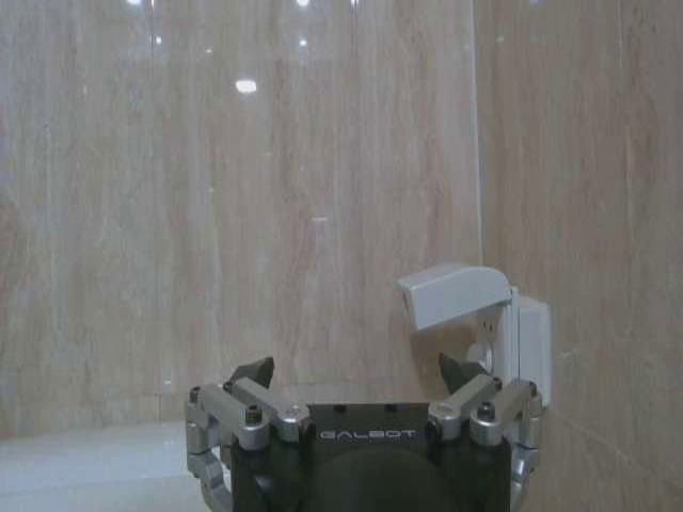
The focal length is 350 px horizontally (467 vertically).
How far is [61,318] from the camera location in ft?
1.53

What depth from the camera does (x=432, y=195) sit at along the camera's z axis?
0.51m

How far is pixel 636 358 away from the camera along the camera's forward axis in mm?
274

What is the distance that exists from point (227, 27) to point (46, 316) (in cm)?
39.4

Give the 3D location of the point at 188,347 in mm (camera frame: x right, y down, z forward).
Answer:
(-217, 89, 477)

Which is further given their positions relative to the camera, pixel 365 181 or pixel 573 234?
pixel 365 181

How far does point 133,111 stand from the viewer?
1.604ft

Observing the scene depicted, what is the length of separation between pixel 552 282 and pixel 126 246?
1.770ft

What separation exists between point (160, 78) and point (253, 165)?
0.538 ft

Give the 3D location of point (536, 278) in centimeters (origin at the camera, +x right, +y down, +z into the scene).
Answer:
(22.1, 1.5, 39.6)

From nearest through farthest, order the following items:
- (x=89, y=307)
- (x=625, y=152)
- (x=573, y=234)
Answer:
(x=625, y=152), (x=573, y=234), (x=89, y=307)

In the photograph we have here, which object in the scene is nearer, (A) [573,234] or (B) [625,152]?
(B) [625,152]

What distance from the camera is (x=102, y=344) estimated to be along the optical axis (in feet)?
1.54

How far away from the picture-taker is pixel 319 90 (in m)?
0.51

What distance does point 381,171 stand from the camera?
507 millimetres

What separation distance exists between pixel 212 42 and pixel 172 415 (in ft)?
1.32

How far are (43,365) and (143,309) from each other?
14.0 cm

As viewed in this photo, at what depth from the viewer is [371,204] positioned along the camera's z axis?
50.3 centimetres

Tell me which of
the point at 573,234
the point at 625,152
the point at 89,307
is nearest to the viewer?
the point at 625,152

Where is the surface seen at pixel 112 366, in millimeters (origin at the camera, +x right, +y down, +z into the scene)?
(-317, 108, 469)

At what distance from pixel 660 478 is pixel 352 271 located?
0.35 m

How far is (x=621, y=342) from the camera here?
286 mm
